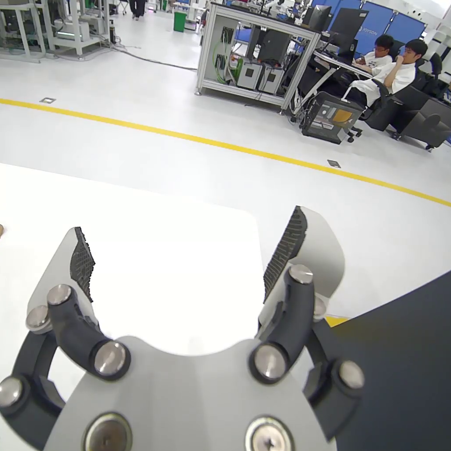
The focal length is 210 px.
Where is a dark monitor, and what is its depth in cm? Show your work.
Position in the image: (349, 21)
Edges: (342, 34), (354, 9)
Span in the image = √((354 − 342)² + (34 − 9)²) = 28 px
Actual span ≈ 23.2 cm
Depth = focal length × actual span / span in the image = 210 × 23.2 / 28 = 174.0 cm
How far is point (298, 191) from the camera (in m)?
1.65
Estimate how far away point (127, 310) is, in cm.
28.6
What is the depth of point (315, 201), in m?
1.60
